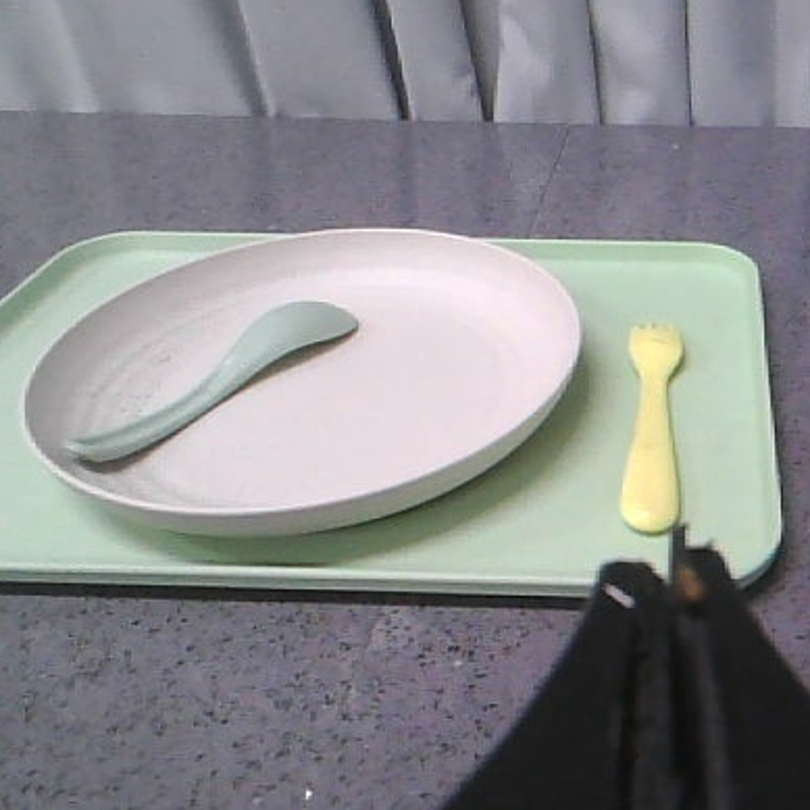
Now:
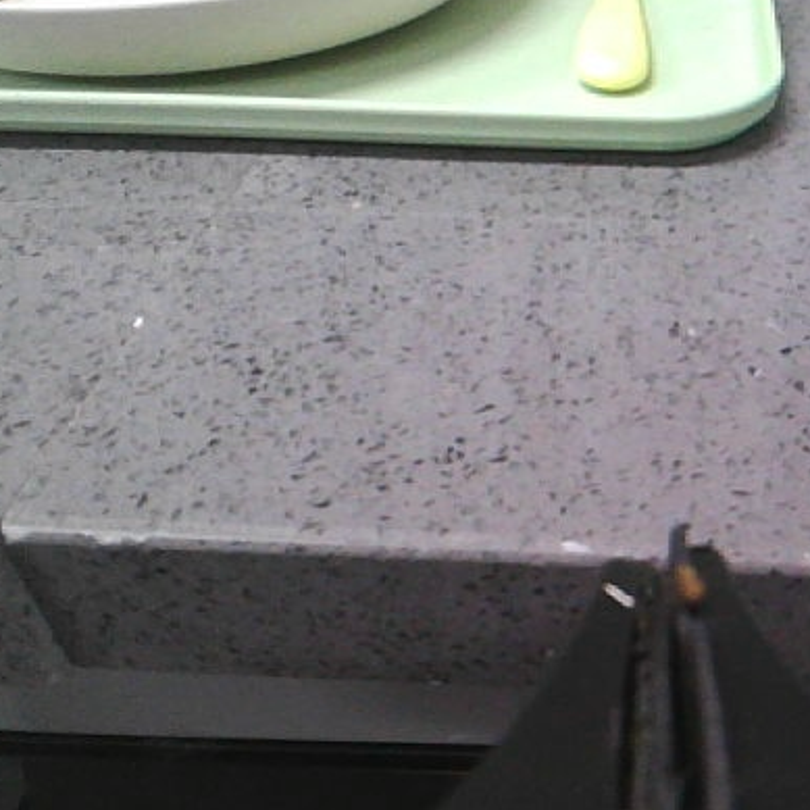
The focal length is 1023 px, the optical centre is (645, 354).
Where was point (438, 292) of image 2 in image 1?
hidden
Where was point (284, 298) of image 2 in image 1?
[410, 769]
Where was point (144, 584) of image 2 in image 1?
out of view
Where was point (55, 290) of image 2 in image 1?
[243, 760]
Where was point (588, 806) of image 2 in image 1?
on the gripper
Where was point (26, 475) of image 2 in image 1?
out of view
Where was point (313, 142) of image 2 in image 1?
[422, 594]
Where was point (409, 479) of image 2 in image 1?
out of view
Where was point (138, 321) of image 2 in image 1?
[307, 794]
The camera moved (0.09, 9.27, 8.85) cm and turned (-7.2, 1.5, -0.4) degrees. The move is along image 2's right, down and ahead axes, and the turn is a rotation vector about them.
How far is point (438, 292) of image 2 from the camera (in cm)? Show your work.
Same point in image 1: hidden, so can't triangulate
Depth ~ 22.4 cm
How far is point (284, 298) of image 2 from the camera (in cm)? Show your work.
Same point in image 1: (410, 769)
Lens distortion: small
Corrected for the turn = (410, 769) rotated by (7.2, -1.5, 0.4) degrees = (390, 626)
Disparity in y = 626 - 298 = 328 px
Pixels from centre = 626 - 354 = 272 px
Depth = (focal length * move down - pixels from centre * move ahead) / disparity = (1023 * 9.27 - 272 * 8.85) / 328 = (9483.21 - 2407.2) / 328 = 7076.01 / 328 = 21.6 cm
